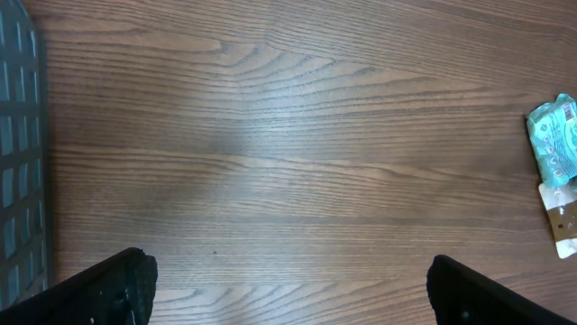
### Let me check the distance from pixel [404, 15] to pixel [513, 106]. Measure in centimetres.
Around 21.8 centimetres

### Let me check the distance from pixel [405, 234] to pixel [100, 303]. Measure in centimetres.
Around 39.9 centimetres

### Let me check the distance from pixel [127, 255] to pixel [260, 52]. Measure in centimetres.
Around 28.1 centimetres

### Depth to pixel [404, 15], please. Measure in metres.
Around 0.359 metres

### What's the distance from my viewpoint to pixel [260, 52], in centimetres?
Around 32.3 centimetres

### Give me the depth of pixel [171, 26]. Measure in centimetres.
Around 29.7 centimetres

